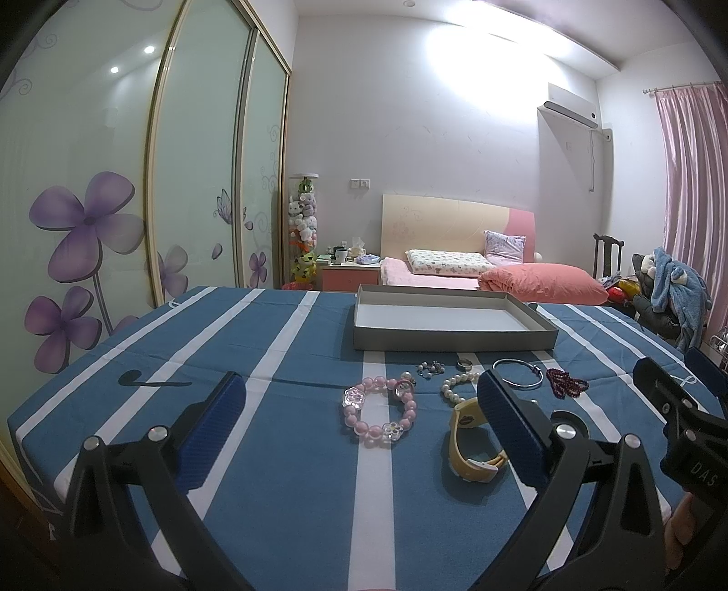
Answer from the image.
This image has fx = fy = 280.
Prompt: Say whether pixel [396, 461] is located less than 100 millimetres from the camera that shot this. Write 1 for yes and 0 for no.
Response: 0

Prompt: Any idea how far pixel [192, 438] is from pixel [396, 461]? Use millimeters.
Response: 184

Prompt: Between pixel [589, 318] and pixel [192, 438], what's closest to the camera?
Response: pixel [192, 438]

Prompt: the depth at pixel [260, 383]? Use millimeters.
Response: 292

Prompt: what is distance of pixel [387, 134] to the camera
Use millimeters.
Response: 2149

